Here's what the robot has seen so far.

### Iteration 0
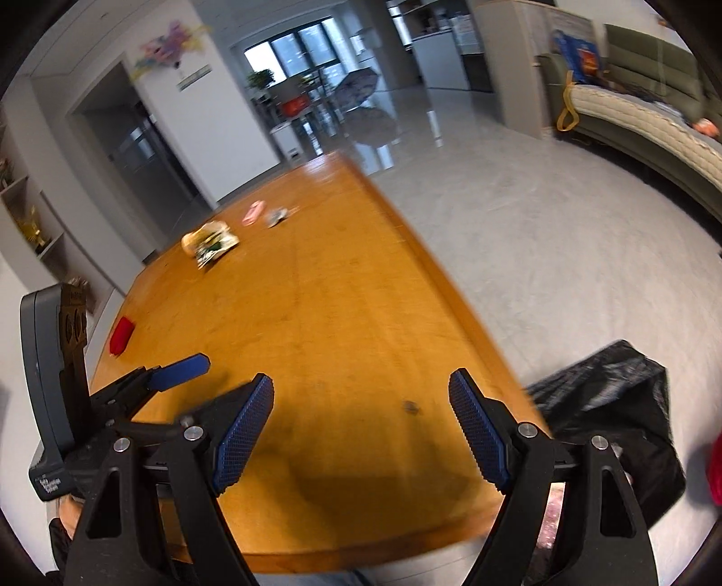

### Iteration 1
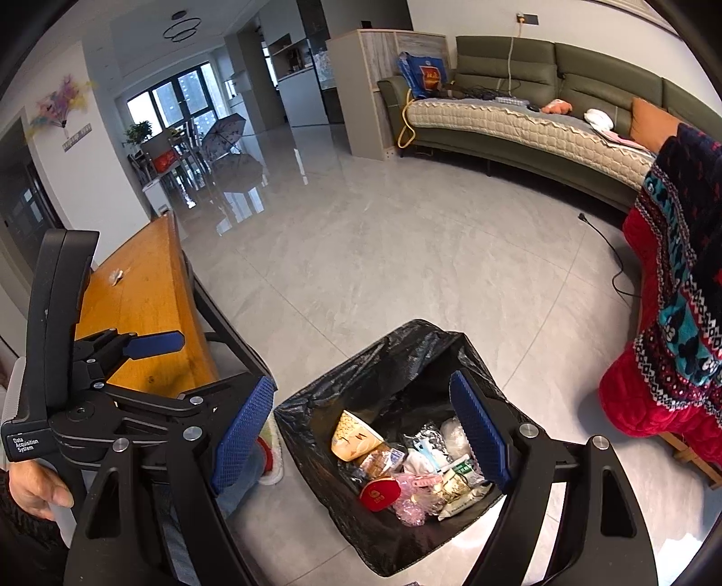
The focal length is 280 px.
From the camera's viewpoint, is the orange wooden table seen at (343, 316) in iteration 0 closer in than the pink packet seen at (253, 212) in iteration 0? yes

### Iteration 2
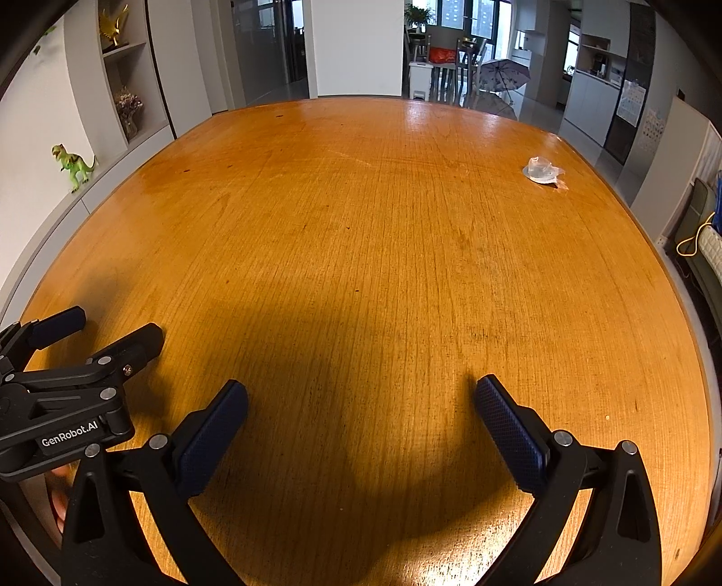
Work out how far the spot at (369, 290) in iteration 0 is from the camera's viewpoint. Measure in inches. 10.8
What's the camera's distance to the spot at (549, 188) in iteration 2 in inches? 9.1
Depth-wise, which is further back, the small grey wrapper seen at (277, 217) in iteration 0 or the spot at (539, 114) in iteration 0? spot at (539, 114) in iteration 0
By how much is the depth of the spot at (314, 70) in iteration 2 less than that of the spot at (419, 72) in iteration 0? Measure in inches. 71.7
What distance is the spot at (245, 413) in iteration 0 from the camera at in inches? 3.3
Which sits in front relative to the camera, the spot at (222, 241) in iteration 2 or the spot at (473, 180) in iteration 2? spot at (222, 241) in iteration 2
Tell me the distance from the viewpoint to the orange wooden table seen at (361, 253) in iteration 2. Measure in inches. 6.5
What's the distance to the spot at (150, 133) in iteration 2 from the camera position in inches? 33.2
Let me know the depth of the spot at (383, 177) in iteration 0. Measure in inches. 57.7
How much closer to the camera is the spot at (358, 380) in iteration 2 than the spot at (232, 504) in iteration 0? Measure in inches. 2.0
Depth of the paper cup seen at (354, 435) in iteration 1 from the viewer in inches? 19.5
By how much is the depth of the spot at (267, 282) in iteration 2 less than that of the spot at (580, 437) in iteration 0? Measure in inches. 8.2
